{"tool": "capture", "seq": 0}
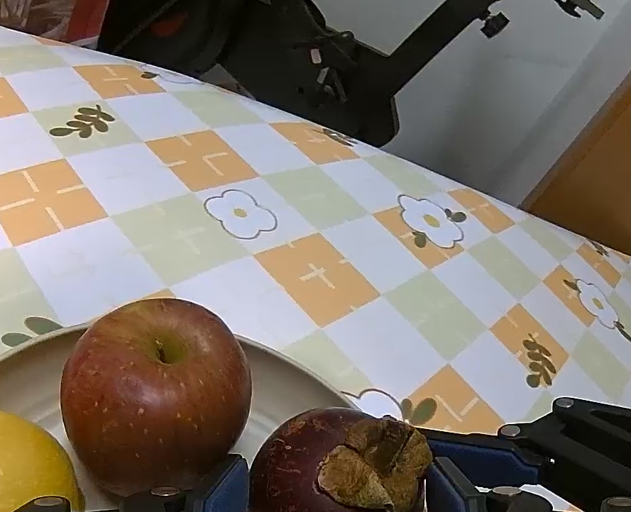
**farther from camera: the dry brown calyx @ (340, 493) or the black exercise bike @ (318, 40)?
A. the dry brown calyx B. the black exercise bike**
B

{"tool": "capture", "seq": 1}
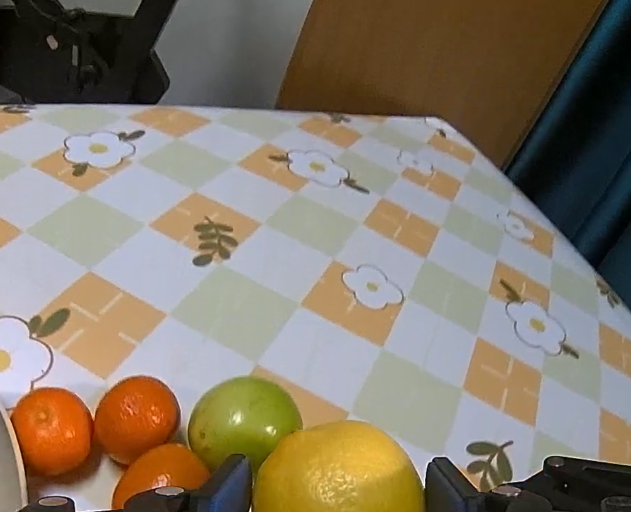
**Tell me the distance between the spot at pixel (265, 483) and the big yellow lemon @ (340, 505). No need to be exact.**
25 mm

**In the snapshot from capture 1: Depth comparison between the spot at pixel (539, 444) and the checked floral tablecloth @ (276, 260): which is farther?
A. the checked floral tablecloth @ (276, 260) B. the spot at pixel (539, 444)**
A

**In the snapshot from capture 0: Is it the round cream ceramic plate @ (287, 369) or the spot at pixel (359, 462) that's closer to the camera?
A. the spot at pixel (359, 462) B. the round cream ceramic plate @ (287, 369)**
A

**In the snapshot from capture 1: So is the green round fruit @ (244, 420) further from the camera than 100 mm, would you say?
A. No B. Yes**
B

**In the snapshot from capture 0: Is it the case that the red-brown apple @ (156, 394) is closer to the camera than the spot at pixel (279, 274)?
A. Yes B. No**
A

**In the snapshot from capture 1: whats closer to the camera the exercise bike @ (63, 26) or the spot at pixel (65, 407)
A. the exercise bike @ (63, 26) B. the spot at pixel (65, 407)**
B

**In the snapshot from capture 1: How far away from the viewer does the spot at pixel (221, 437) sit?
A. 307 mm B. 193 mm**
B

